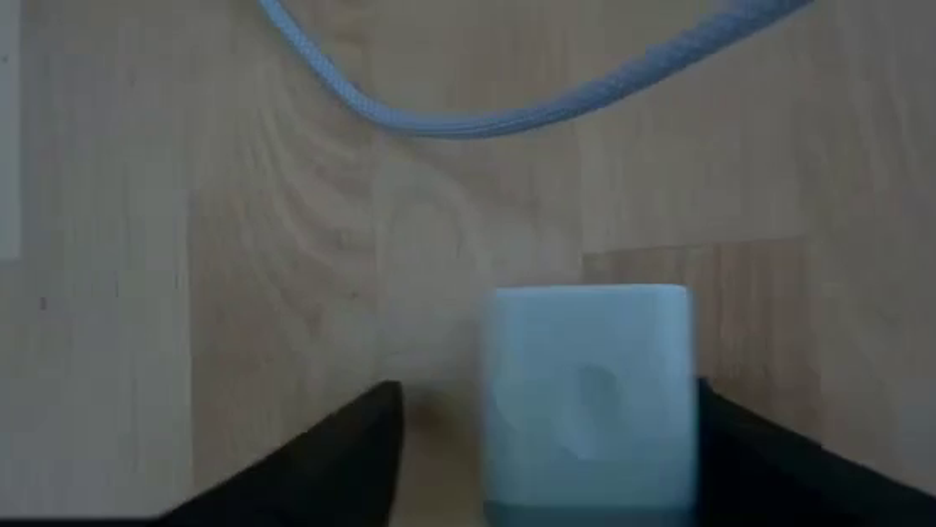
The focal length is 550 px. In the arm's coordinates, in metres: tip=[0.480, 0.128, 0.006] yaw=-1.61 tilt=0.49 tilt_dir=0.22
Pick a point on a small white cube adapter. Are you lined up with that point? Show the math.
Small white cube adapter: pixel (588, 414)
Where the gripper would land: (527, 399)
Offset right in the image ≈ 0.010 m
Offset up in the image ≈ -0.001 m
Image right, in the arm's axes = (cos(yaw), sin(yaw)) = (cos(-1.61), sin(-1.61)) = (-0.039, -0.999)
Image up, in the arm's axes = (-sin(yaw), cos(yaw)) = (0.999, -0.039)
Move = offset right × image right + offset up × image up = 0.010 × (-0.039, -0.999) + (-0.001) × (0.999, -0.039) = (-0.001, -0.010) m
Goal = tip + move = (0.480, 0.128) + (-0.001, -0.010) = (0.479, 0.118) m
Length of the move = √((-0.001)² + (-0.010)²) = 0.010 m
Lined up (within 0.02 m)? 0.010 < 0.02, so yes
